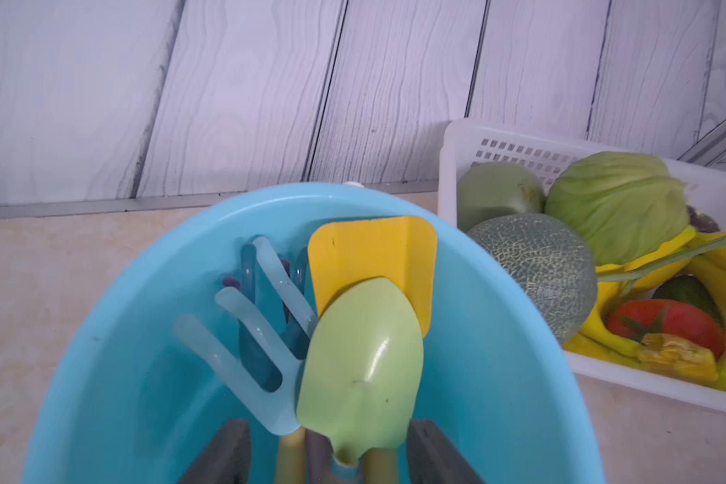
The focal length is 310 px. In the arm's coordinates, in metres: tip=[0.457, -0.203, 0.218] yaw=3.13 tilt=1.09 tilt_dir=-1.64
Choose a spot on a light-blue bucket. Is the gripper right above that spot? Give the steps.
Light-blue bucket: pixel (533, 453)
Spot straight below the gripper: (304, 444)
Offset right in the picture ≈ 0.097 m
Offset up in the picture ≈ -0.005 m
Picture right, in the arm's axes = (cos(yaw), sin(yaw)) = (cos(3.13), sin(3.13)) = (-1.000, 0.012)
Picture up, in the arm's axes = (-sin(yaw), cos(yaw)) = (-0.012, -1.000)
Move = offset right × picture right + offset up × picture up = 0.097 × (-1.000, 0.012) + (-0.005) × (-0.012, -1.000) = (-0.097, 0.006) m
New position = tip + move = (0.457, -0.203) + (-0.097, 0.006) = (0.360, -0.197) m
Distance to move = √((-0.097)² + 0.006²) = 0.097 m
Lined up (within 0.02 m)? 0.097 ≥ 0.02, so no
